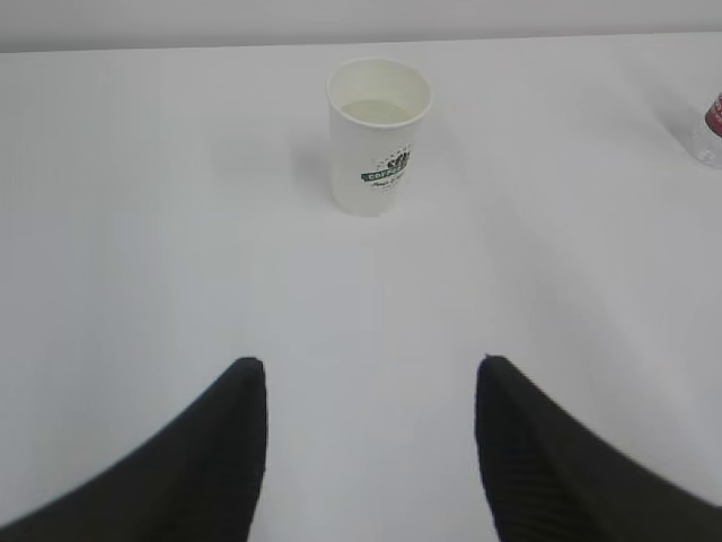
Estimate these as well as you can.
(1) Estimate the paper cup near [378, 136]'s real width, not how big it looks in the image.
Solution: Just about 2.8 inches.
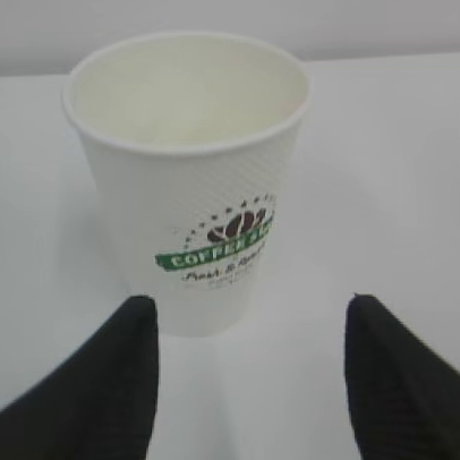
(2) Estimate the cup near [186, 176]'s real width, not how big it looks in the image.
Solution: Just about 3.1 inches.
